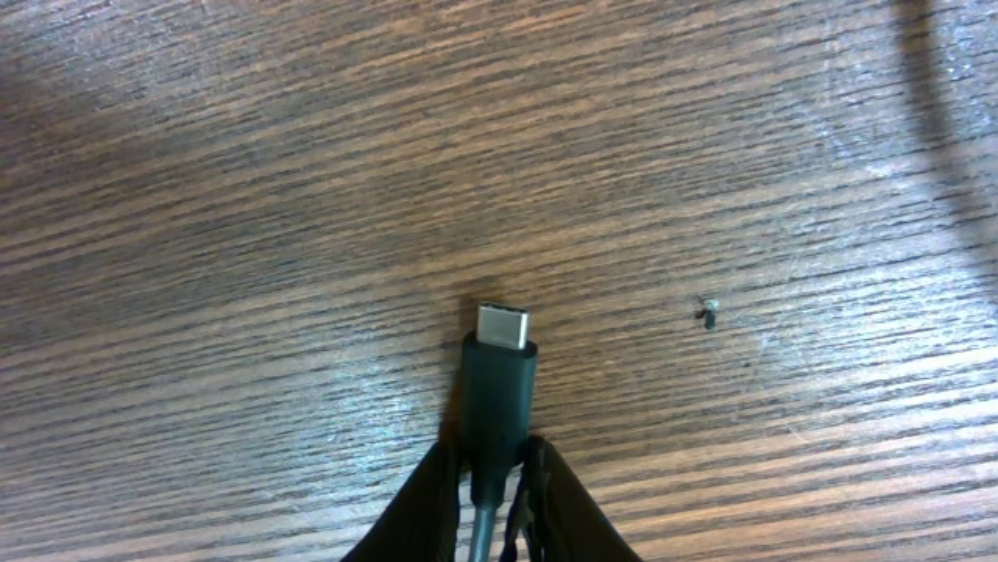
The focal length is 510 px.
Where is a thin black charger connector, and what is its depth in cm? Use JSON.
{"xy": [496, 348], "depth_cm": 8.5}
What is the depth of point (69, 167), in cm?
8.0
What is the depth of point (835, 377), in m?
0.087
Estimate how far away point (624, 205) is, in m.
0.078
